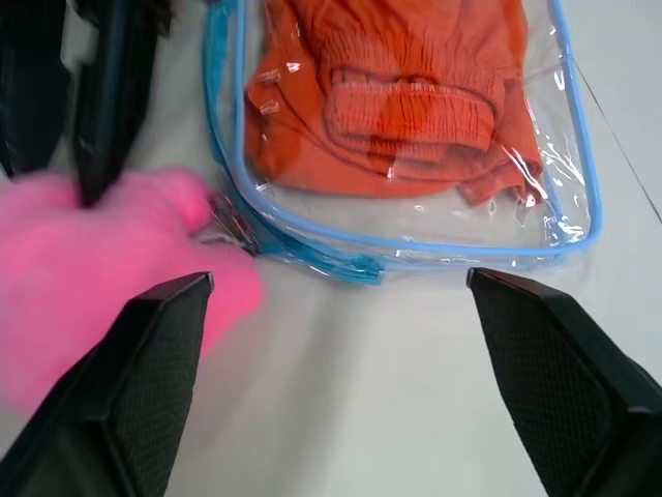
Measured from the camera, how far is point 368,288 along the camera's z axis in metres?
0.198

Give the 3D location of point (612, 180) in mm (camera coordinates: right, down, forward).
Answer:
(189, -43, 263)

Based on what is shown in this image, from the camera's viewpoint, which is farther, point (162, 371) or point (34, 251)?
point (34, 251)

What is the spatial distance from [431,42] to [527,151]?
0.081 metres

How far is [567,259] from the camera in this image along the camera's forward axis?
227 millimetres

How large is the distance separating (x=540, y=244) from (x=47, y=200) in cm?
23.0

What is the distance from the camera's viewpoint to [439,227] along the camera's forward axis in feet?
0.704

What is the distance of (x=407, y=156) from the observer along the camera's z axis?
20.5 centimetres

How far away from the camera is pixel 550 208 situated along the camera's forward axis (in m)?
0.236

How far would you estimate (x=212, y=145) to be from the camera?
0.202 m

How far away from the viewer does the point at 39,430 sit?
0.053 metres

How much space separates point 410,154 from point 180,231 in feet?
0.386

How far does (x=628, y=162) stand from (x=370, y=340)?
0.751ft

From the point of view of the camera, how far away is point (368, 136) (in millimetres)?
199

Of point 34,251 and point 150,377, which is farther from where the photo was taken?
point 34,251

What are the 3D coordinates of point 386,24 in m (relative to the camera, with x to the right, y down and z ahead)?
(0.033, -0.117, 0.213)

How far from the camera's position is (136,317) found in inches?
2.74

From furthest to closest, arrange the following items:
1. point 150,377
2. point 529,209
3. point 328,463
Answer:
point 529,209, point 328,463, point 150,377

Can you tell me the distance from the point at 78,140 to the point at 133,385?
110 millimetres

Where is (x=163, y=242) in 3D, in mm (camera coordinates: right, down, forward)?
(-54, -1, 139)

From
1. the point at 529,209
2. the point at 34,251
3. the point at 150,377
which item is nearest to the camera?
the point at 150,377

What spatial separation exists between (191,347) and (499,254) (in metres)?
0.176
